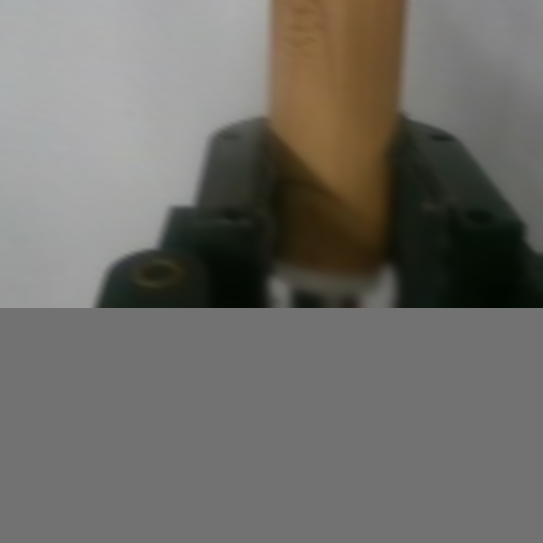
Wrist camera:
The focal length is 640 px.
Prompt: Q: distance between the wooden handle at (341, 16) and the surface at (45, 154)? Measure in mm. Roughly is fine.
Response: 124

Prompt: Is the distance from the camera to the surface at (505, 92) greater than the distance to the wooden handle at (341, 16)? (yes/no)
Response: Yes

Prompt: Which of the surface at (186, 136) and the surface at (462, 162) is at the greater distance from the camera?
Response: surface at (186, 136)

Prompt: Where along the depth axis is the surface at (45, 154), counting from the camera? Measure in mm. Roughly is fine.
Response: 188

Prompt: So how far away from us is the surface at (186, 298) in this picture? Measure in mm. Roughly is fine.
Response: 68

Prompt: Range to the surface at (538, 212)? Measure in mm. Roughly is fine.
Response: 159

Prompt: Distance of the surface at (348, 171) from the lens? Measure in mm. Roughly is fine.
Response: 96

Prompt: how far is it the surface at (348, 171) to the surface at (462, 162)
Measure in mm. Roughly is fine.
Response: 16

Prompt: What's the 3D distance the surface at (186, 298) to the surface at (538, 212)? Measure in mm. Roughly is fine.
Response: 118

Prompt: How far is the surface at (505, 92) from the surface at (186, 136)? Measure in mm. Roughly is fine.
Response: 88

